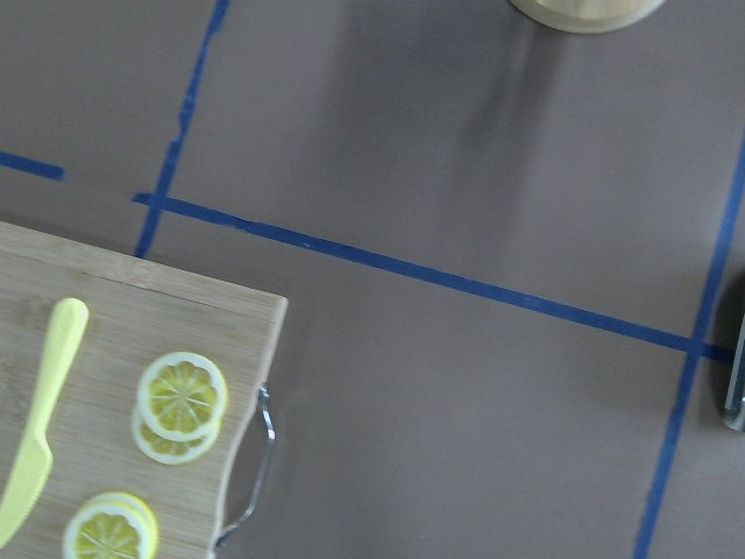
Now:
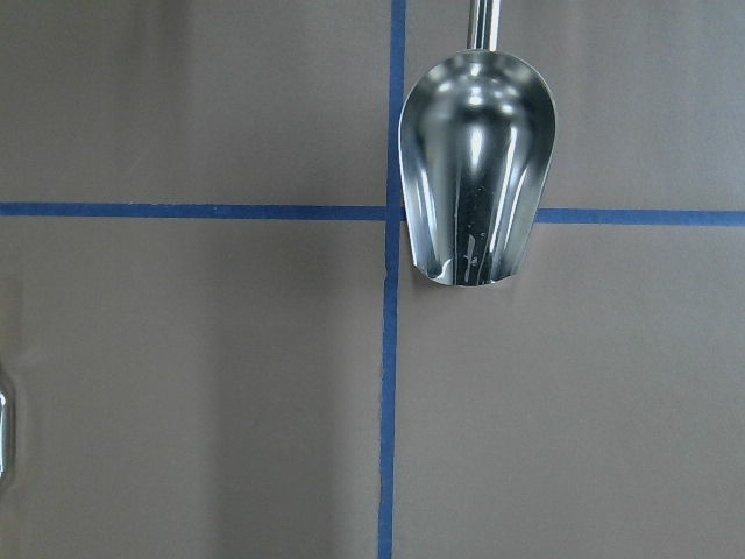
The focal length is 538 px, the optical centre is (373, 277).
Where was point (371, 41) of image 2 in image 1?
[710, 179]
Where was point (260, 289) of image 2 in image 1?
[550, 387]
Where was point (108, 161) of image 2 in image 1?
[430, 224]
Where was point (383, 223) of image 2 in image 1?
[684, 353]
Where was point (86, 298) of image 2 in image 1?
[375, 352]
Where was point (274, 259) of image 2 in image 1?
[571, 361]
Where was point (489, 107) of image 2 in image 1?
out of view
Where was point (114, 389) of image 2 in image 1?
[381, 449]
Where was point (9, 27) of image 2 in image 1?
[360, 67]
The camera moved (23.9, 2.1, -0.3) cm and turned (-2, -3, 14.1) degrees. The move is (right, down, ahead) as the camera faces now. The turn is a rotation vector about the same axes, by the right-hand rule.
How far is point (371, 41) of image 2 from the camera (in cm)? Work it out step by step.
Same point in image 1: (710, 179)
Lens distortion: small
Without the rotation = (710, 179) rotated by (2, 3, -14.1) degrees = (715, 69)
Shift in x = 715 - 371 = 344 px
Pixels from centre = 715 - 373 = 342 px
Depth = (focal length * move right - pixels from centre * move ahead) / shift = (538 * 23.9 - 342 * (-0.3)) / 344 = (12858.2 - (-102.6)) / 344 = 12960.8 / 344 = 37.7 cm
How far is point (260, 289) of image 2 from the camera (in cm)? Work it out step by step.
Same point in image 1: (550, 387)
Lens distortion: small
Without the rotation = (550, 387) rotated by (2, 3, -14.1) degrees = (600, 319)
Shift in x = 600 - 260 = 340 px
Pixels from centre = 600 - 373 = 227 px
Depth = (focal length * move right - pixels from centre * move ahead) / shift = (538 * 23.9 - 227 * (-0.3)) / 340 = (12858.2 - (-68.1)) / 340 = 12926.3 / 340 = 38.0 cm
